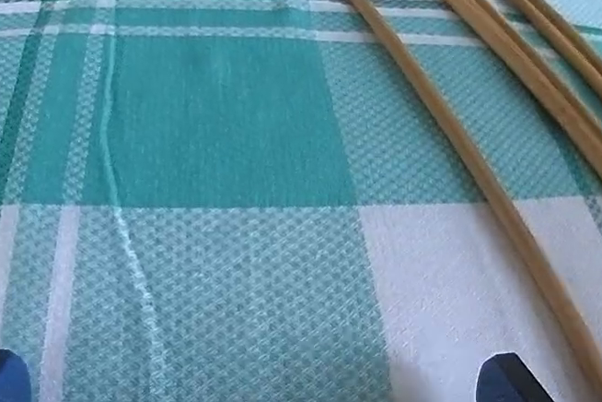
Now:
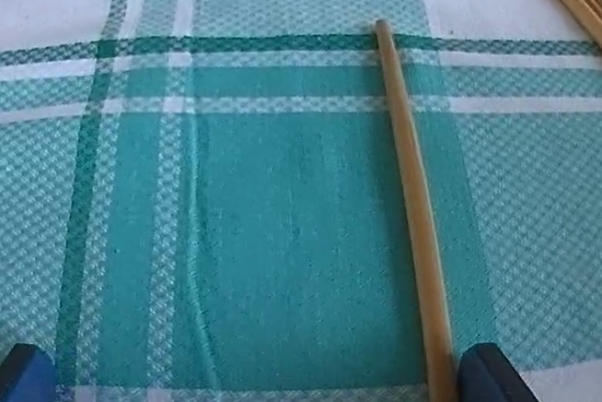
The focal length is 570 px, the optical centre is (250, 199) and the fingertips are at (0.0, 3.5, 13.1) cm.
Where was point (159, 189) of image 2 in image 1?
[83, 79]
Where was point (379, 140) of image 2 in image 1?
[256, 53]
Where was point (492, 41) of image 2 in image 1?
out of view
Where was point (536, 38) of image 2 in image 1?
out of view
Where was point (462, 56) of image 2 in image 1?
[328, 6]
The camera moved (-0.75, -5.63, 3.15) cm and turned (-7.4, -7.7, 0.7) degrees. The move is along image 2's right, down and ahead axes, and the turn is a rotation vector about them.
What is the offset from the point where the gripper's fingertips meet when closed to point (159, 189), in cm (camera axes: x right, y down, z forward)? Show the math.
Match in image 1: (83, 79)
Lens distortion: small
With the camera's turn undone = (83, 79) rotated by (7.4, 7.7, -0.7) degrees = (157, 6)
Shift in y = 6 - 189 = -183 px
Pixels from centre = 6 - 199 = -193 px
Depth = (focal length * move down - pixels from centre * move ahead) / shift = (570 * (-5.63) - (-193) * 3.15) / (-183) = (-3209.1 - (-607.95)) / (-183) = -2601.15 / (-183) = 14.2 cm
Right of the camera = (x - centre x) * depth / focal length = (159 - 250) * 14.2 / 570 = -2.3 cm
Down from the camera = (y - centre y) * depth / focal length = (189 - 199) * 14.2 / 570 = -0.2 cm
From the fingertips = (right, down, depth) - fingertips = (-2.3, -0.2, 14.2) - (0.0, 3.5, 13.1) = (-2.3, -3.7, 1.1) cm
Is that point where the fingertips would close? no
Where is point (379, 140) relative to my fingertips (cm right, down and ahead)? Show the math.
Match in image 1: (256, 53)
Lens distortion: small
With the camera's turn undone = (256, 53) rotated by (7.4, 7.7, -0.7) degrees = (333, -31)
Shift in y = -31 - 140 = -171 px
Pixels from centre = -31 - 199 = -230 px
Depth = (focal length * move down - pixels from centre * move ahead) / shift = (570 * (-5.63) - (-230) * 3.15) / (-171) = (-3209.1 - (-724.5)) / (-171) = -2484.6 / (-171) = 14.5 cm
Right of the camera = (x - centre x) * depth / focal length = (379 - 250) * 14.5 / 570 = 3.3 cm
Down from the camera = (y - centre y) * depth / focal length = (140 - 199) * 14.5 / 570 = -1.5 cm
From the fingertips = (right, down, depth) - fingertips = (3.3, -1.5, 14.5) - (0.0, 3.5, 13.1) = (3.3, -5.0, 1.4) cm
Is that point where the fingertips would close? no
